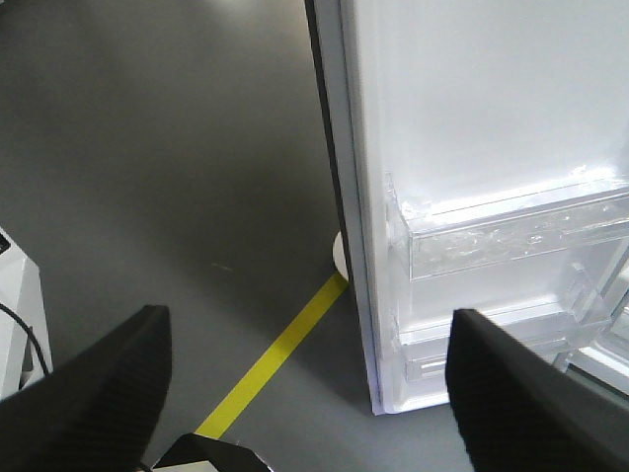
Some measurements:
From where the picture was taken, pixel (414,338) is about 0.721 m away.
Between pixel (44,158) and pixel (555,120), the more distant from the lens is pixel (44,158).
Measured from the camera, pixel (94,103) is 2.065 m away.
